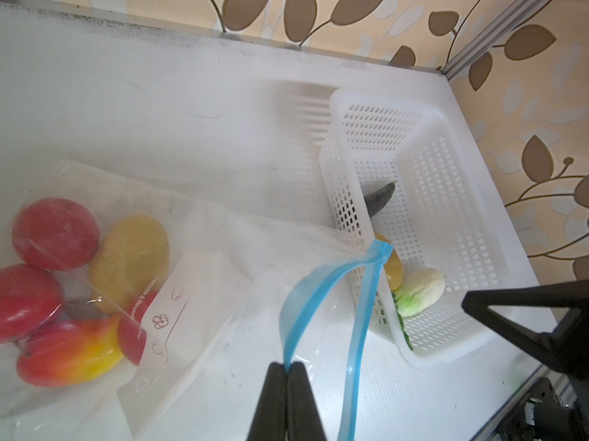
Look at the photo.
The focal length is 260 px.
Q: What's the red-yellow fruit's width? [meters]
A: 0.044 m
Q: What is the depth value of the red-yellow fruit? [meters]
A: 0.211 m
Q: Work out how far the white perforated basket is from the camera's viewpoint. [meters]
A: 0.454 m
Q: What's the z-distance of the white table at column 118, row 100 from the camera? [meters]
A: 0.332 m
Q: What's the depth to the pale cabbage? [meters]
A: 0.376 m
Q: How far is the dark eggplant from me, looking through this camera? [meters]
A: 0.423 m
